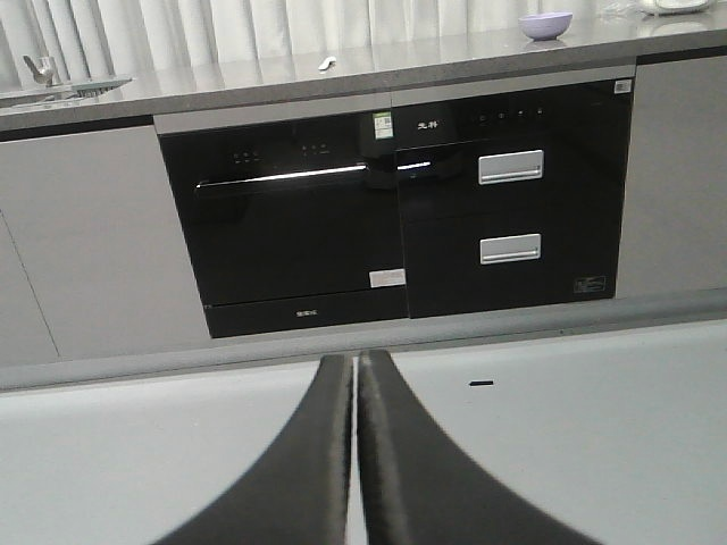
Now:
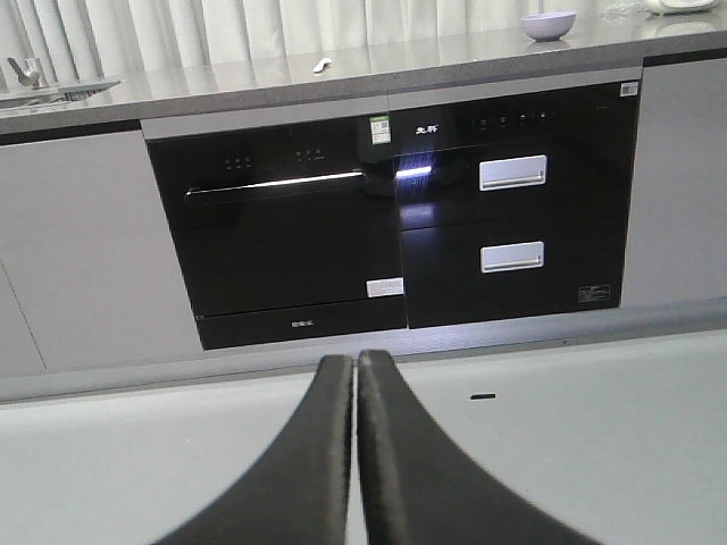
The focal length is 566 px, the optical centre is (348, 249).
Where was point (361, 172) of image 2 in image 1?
[365, 165]
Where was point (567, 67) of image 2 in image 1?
[563, 65]
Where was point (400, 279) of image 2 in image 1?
[401, 270]
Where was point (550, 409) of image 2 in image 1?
[546, 395]
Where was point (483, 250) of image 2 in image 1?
[481, 242]
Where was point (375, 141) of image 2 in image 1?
[378, 136]
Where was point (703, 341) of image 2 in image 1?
[696, 331]
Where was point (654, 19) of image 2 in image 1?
[650, 20]
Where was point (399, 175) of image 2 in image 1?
[400, 169]
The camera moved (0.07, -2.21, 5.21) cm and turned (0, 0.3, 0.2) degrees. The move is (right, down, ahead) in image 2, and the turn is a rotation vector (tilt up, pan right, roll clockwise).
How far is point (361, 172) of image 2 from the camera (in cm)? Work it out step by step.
Match in image 1: (365, 165)
Lens distortion: small
With the camera's turn undone = (365, 165) rotated by (0, -0.3, -0.2) degrees = (362, 165)
Disparity in y = 165 − 172 = -7 px, too small to triangulate
Depth by eye ≈ 138.4 cm
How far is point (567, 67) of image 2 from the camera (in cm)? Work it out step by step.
Match in image 1: (563, 65)
Lens distortion: small
With the camera's turn undone = (563, 65) rotated by (0, -0.3, -0.2) degrees = (559, 65)
Disparity in x = 559 − 567 = -8 px, too small to triangulate
Depth by eye ≈ 128.5 cm
